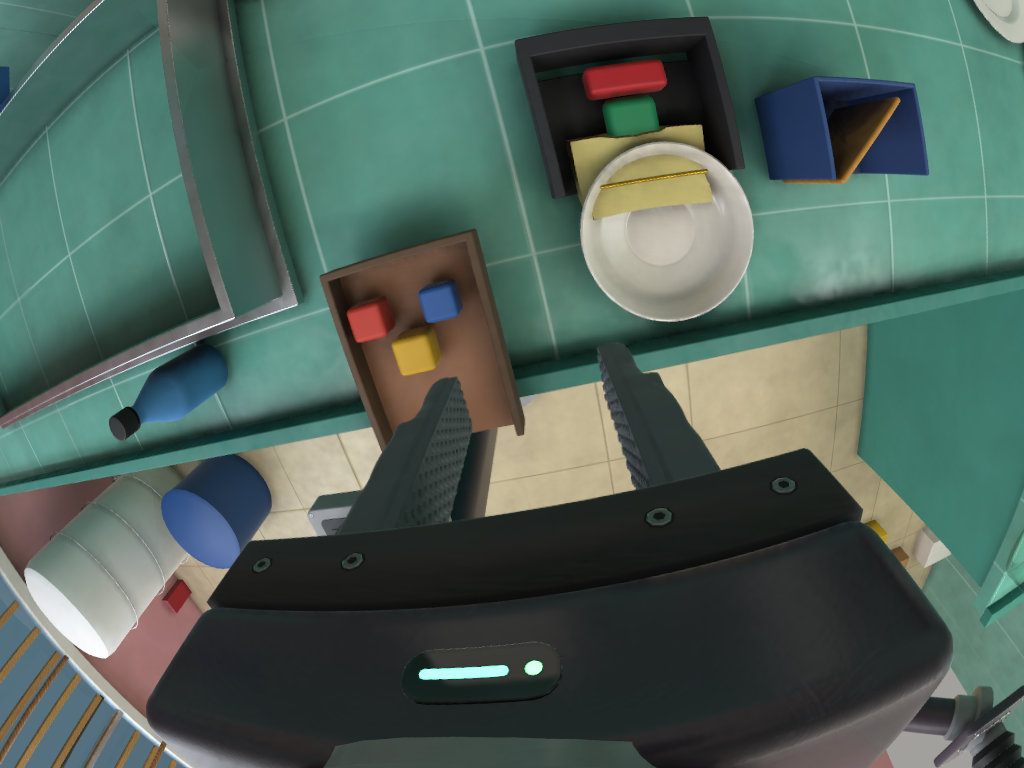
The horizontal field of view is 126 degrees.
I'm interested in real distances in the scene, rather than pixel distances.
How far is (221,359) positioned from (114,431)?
175 mm

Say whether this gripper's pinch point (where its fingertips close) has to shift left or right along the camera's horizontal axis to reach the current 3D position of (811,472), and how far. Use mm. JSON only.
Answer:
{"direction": "right", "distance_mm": 40}

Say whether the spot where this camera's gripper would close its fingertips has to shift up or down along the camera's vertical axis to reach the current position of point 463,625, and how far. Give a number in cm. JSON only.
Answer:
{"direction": "down", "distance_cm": 2.9}

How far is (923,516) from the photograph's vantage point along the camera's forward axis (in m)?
1.072

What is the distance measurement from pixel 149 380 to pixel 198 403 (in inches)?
2.78

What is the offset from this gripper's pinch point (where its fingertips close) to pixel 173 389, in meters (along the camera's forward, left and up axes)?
(0.230, 0.378, -0.004)

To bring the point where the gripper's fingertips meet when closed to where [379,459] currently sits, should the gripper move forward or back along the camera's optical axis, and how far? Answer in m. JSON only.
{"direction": "back", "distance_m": 0.055}

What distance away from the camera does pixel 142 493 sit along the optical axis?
1.466 metres

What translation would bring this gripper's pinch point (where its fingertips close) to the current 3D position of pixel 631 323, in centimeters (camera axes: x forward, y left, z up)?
(29.0, -11.7, 6.5)

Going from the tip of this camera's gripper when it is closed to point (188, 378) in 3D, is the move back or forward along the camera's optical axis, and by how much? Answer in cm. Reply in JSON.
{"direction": "forward", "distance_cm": 25.3}

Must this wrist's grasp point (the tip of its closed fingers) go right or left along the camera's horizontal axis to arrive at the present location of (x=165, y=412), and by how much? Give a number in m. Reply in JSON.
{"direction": "left", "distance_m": 0.385}

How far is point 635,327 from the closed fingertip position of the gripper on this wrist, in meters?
0.321

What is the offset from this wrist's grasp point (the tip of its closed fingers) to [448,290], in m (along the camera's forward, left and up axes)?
(0.210, 0.063, 0.083)

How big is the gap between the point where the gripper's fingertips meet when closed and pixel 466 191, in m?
0.316

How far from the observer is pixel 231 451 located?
0.522m

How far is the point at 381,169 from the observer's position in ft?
1.393

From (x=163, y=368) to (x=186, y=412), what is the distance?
0.057m

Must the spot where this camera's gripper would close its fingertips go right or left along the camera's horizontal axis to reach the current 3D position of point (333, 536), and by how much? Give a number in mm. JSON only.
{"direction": "left", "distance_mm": 42}

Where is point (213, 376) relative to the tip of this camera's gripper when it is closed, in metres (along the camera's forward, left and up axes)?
(0.297, 0.368, 0.011)

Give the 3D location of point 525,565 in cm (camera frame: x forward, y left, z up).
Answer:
(6.3, -0.2, -2.6)
